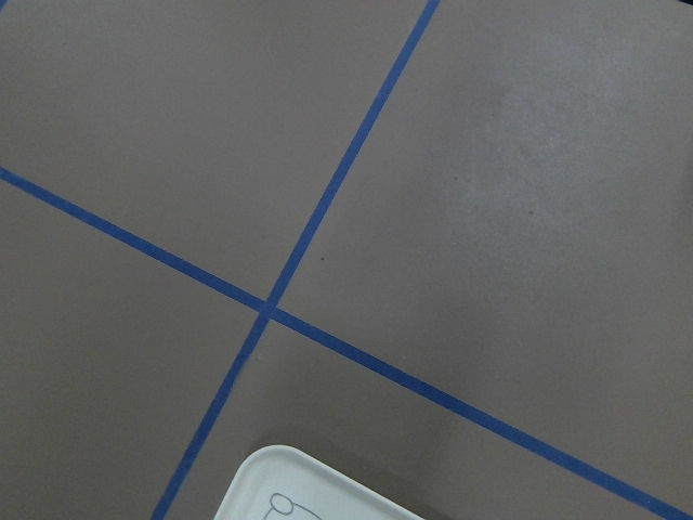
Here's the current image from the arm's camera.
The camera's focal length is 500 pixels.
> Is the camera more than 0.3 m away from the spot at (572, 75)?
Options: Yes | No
Yes
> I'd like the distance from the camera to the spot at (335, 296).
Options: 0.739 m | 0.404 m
0.404 m
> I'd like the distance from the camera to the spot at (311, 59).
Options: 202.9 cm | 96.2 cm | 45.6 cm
45.6 cm
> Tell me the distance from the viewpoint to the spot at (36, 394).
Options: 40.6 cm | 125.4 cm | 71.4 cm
40.6 cm
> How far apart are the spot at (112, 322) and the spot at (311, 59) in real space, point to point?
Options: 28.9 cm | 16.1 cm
28.9 cm
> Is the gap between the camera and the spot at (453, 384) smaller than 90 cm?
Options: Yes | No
Yes
